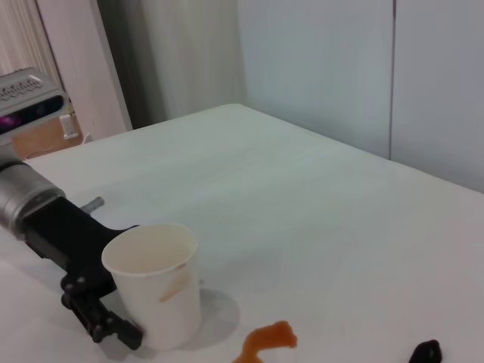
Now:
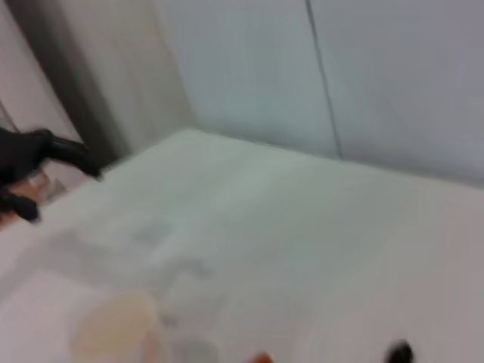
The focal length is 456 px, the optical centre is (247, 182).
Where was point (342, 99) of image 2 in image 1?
[409, 99]
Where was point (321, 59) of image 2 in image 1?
[398, 54]
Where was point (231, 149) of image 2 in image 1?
[278, 131]
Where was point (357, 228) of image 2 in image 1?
[399, 226]
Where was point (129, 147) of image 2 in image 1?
[169, 118]
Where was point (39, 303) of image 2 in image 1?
hidden
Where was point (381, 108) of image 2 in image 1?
[449, 115]
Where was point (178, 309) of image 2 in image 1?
[204, 262]
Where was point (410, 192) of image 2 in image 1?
[460, 205]
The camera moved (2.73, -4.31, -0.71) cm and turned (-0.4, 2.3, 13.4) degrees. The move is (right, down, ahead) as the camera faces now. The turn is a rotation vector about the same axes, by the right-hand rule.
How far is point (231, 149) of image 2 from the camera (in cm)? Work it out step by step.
Same point in image 1: (278, 131)
Lens distortion: small
Without the rotation = (278, 131) rotated by (0.4, -2.3, -13.4) degrees = (247, 124)
Shift in y = 124 − 149 = -25 px
Pixels from centre = 124 − 182 = -58 px
Depth = (focal length × move down − pixels from centre × move ahead) ÷ shift = (456 × (-4.31) − (-58) × (-0.71)) ÷ (-25) = (-1965.36 − 41.18) ÷ (-25) = -2006.54 ÷ (-25) = 80.3 cm
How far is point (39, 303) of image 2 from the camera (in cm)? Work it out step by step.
Same point in image 1: hidden, so can't triangulate
Depth by eye ≈ 56.3 cm
